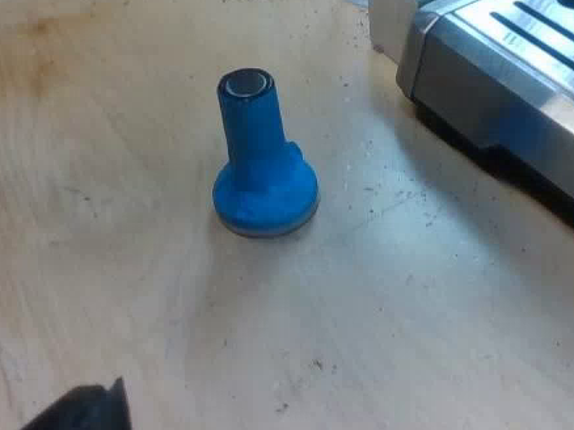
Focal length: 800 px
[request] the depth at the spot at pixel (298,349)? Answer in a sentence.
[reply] Relative to the camera, the spot at pixel (298,349) sits at a depth of 12.8 in.
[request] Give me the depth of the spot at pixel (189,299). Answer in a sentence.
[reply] The photo places the spot at pixel (189,299) at a depth of 13.8 in.
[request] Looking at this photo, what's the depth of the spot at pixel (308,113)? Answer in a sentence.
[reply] From where the picture was taken, the spot at pixel (308,113) is about 17.3 in away.
